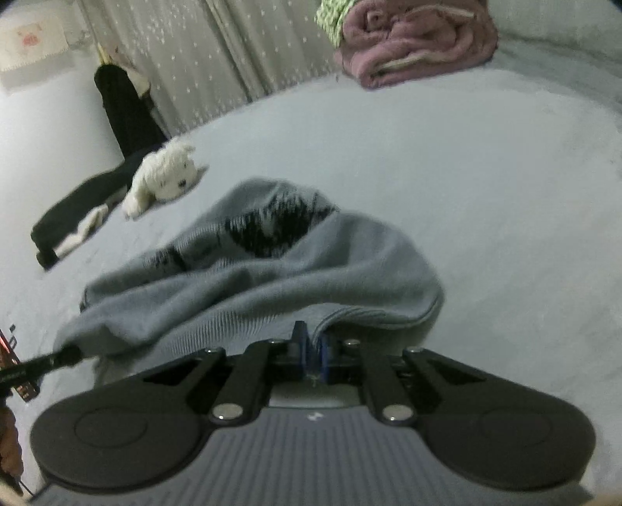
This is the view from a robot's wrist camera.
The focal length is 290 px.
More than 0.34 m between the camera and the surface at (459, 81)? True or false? true
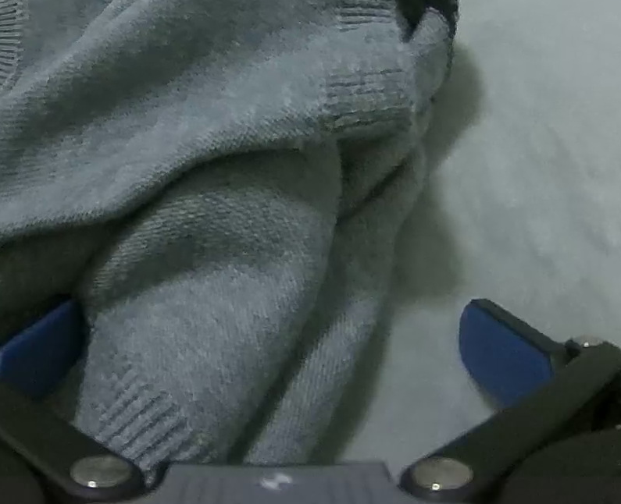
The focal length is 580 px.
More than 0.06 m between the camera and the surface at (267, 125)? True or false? true
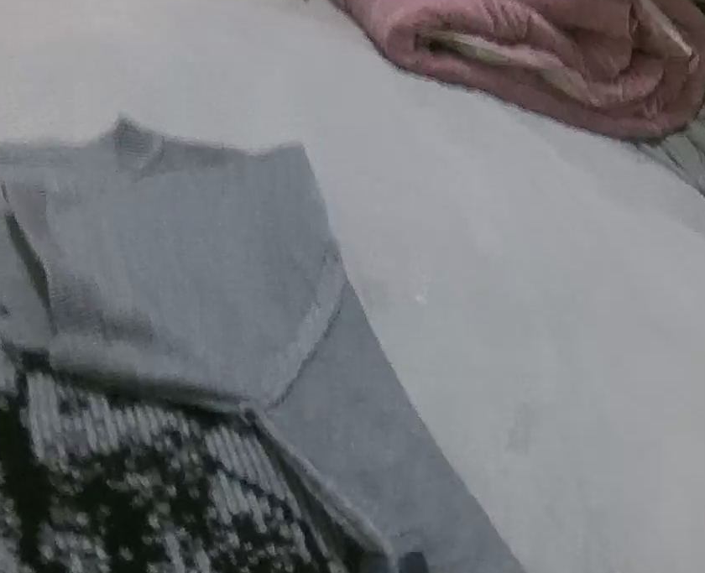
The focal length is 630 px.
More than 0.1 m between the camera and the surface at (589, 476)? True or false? true
